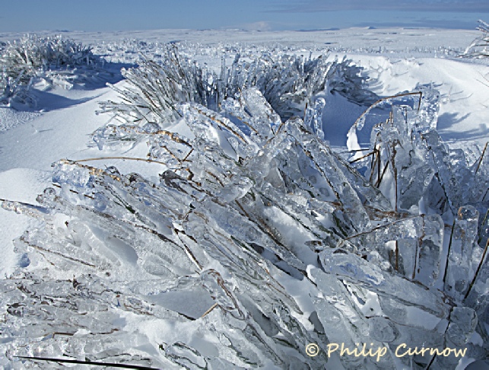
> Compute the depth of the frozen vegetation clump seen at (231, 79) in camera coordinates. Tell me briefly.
Around 2.24 metres.
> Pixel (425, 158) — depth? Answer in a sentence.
It's roughly 1.25 metres from the lens.
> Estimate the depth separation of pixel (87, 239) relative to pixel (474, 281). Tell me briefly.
Looks like 0.17 metres.
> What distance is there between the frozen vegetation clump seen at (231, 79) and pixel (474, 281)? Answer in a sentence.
It's about 1.41 metres.
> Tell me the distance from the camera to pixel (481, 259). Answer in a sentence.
I'd say 1.07 metres.
